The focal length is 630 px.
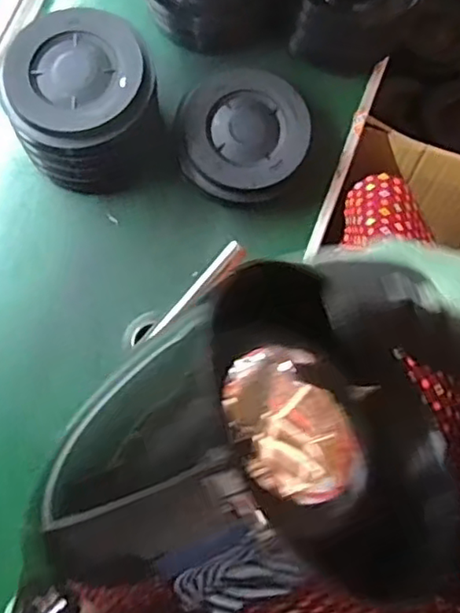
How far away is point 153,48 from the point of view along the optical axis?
57.1 centimetres

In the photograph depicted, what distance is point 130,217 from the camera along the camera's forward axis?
0.554 m

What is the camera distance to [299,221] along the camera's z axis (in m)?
0.556

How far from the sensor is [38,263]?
0.547m

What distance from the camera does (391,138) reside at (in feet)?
2.016

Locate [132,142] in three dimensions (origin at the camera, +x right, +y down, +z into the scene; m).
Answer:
(-0.089, -0.151, 0.548)

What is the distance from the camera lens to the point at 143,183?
555 millimetres

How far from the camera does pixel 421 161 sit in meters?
0.619

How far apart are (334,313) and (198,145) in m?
0.302

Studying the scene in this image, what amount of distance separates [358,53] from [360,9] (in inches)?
1.57

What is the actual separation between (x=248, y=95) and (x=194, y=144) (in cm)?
7.0

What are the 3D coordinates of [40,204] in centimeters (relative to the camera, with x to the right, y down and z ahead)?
(-17.4, -9.4, 55.2)

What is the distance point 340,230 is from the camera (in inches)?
22.47

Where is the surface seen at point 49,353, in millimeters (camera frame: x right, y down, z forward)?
(-156, 38, 536)

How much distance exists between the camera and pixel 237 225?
549 mm
